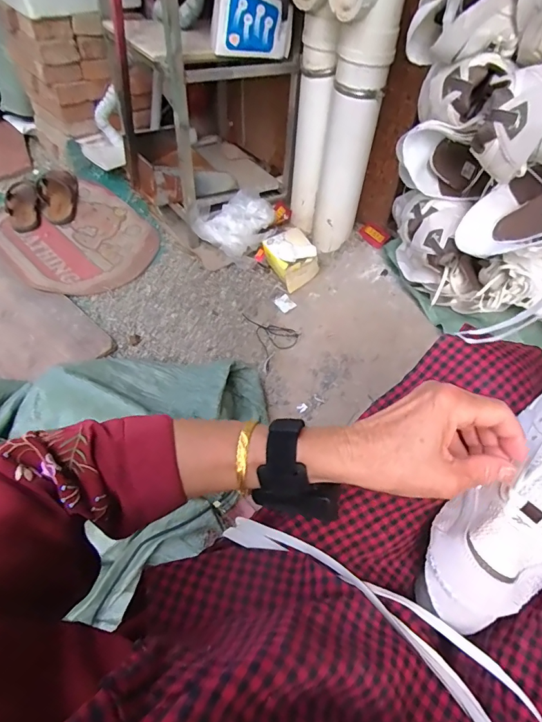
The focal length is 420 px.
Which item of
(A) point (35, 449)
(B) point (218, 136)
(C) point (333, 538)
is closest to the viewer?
(A) point (35, 449)

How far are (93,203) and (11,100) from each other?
2.255ft

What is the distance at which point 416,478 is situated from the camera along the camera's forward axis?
0.884 feet

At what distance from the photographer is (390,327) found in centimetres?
100.0

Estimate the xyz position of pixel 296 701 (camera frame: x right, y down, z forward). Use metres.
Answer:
(0.014, 0.190, 0.221)

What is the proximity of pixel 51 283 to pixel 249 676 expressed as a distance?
1145 millimetres

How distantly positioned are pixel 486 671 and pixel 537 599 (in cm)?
7.2

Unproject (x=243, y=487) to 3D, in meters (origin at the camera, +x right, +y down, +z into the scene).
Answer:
(-0.019, 0.092, 0.299)

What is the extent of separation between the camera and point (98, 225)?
1.317m

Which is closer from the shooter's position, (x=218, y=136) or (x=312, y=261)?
(x=312, y=261)

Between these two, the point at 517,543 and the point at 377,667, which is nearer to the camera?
the point at 377,667

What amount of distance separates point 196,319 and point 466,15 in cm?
77.8

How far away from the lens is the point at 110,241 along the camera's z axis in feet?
4.213

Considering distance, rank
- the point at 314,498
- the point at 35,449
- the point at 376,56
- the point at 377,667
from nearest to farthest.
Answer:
the point at 377,667 < the point at 35,449 < the point at 314,498 < the point at 376,56

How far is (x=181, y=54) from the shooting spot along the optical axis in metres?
0.966

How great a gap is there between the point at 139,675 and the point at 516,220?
2.833 feet

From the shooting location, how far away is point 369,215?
117.6 centimetres

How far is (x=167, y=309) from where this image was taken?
3.628ft

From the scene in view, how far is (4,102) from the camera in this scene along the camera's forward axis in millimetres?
1647

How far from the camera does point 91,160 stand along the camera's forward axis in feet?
4.631

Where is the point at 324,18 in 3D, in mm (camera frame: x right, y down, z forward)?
(115, -707, 910)

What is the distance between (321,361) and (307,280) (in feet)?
0.882

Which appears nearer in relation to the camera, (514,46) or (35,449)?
(35,449)
